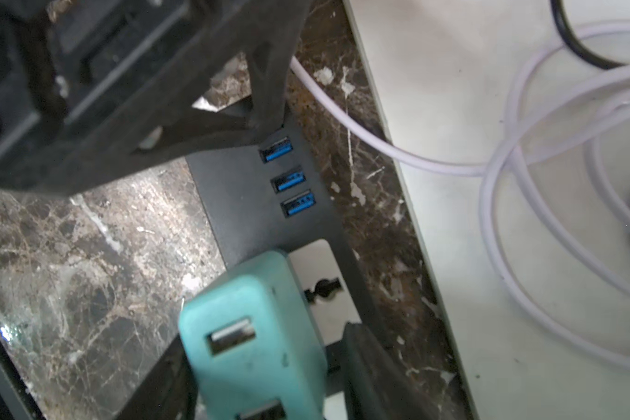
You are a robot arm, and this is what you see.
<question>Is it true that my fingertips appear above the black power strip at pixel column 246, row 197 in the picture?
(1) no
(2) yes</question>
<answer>(1) no</answer>
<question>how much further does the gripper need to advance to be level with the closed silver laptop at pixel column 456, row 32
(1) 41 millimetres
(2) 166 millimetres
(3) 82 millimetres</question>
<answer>(3) 82 millimetres</answer>
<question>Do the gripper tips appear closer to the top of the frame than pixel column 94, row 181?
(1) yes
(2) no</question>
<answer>(2) no</answer>
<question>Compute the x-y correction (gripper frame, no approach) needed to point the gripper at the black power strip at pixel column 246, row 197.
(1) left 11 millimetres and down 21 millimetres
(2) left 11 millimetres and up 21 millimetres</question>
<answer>(2) left 11 millimetres and up 21 millimetres</answer>
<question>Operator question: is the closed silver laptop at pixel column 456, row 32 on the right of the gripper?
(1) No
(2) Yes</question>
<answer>(2) Yes</answer>
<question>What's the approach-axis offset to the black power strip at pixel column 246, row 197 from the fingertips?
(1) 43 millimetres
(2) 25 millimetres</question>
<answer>(1) 43 millimetres</answer>
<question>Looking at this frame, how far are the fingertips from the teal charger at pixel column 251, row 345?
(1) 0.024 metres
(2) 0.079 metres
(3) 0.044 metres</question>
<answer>(1) 0.024 metres</answer>
